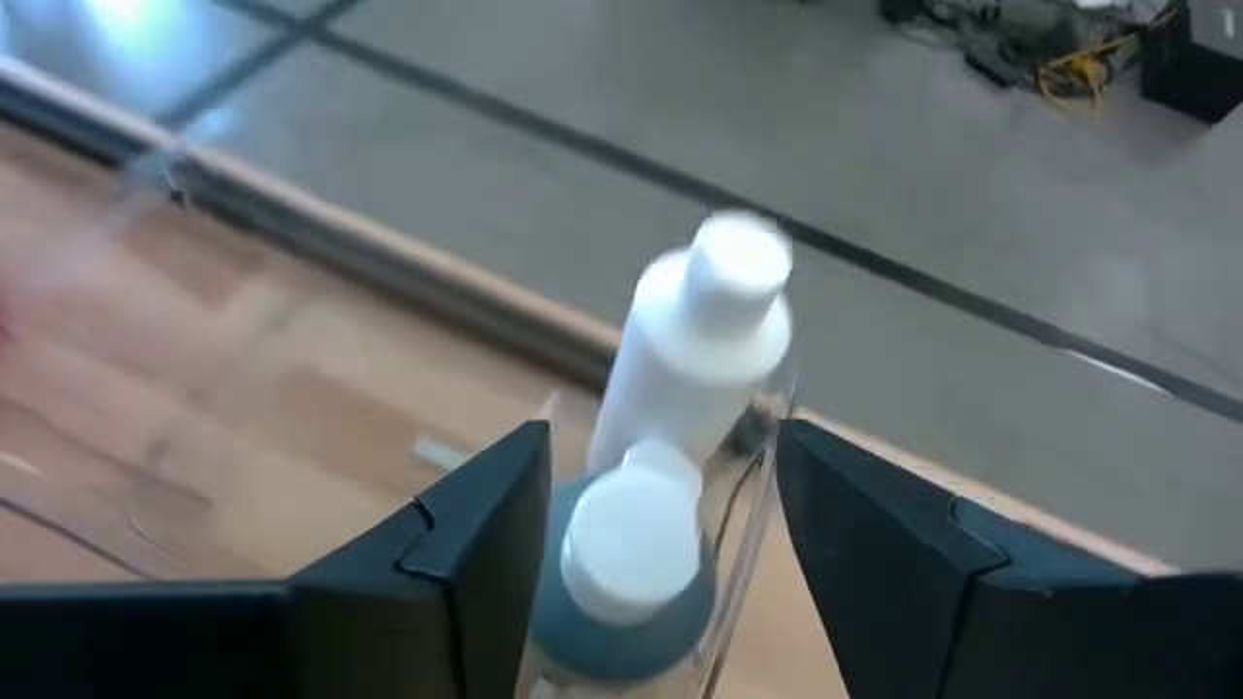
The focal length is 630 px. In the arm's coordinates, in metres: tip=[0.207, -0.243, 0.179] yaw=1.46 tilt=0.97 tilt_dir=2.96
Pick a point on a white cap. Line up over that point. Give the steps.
White cap: pixel (622, 571)
Where the gripper would land: (595, 645)
Error right in the image: about -0.006 m (measured in the arm's xy plane; from this camera angle, the point appears right of the landing spot)
Error up in the image: about -0.010 m (measured in the arm's xy plane; from this camera angle, the point appears above the landing spot)
Image right, in the arm's axes = (cos(yaw), sin(yaw)) = (cos(1.46), sin(1.46)) = (0.111, 0.994)
Image up, in the arm's axes = (-sin(yaw), cos(yaw)) = (-0.994, 0.111)
Move = error right * image right + error up * image up = -0.006 * (0.111, 0.994) + (-0.010) * (-0.994, 0.111) = (0.009, -0.007) m
Target = tip + move = (0.207, -0.243) + (0.009, -0.007) = (0.216, -0.250) m
Length of the move = sqrt(0.009^2 + (-0.007)^2) = 0.011 m
Lined up already (within 0.02 m)? 0.011 < 0.02, so yes
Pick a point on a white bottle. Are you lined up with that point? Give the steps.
White bottle: pixel (690, 360)
Where the gripper would land: (595, 645)
Error right in the image: about 0.014 m
Error up in the image: about 0.053 m
Image right, in the arm's axes = (cos(yaw), sin(yaw)) = (cos(1.46), sin(1.46)) = (0.111, 0.994)
Image up, in the arm's axes = (-sin(yaw), cos(yaw)) = (-0.994, 0.111)
Move = error right * image right + error up * image up = 0.014 * (0.111, 0.994) + 0.053 * (-0.994, 0.111) = (-0.051, 0.020) m
Target = tip + move = (0.207, -0.243) + (-0.051, 0.020) = (0.156, -0.223) m
Length of the move = sqrt((-0.051)^2 + 0.020^2) = 0.055 m
Lined up (within 0.02 m)? 0.055 >= 0.02, so no
